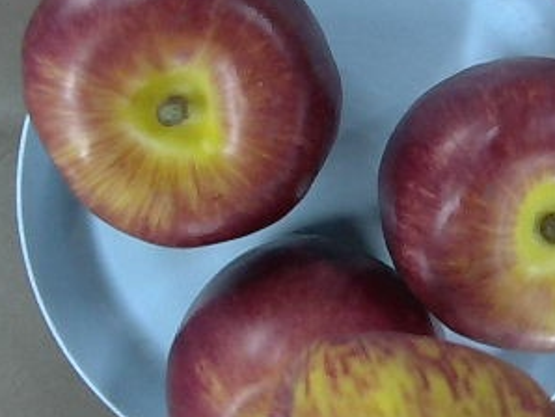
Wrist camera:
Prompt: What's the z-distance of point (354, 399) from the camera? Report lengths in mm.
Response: 134 mm

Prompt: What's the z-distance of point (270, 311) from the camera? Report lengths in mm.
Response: 221 mm

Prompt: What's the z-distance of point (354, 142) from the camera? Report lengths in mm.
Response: 263 mm

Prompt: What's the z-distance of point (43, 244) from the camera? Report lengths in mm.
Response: 267 mm

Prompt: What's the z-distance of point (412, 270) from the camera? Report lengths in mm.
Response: 214 mm

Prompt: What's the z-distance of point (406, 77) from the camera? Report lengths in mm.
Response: 258 mm

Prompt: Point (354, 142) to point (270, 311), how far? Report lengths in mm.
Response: 67 mm

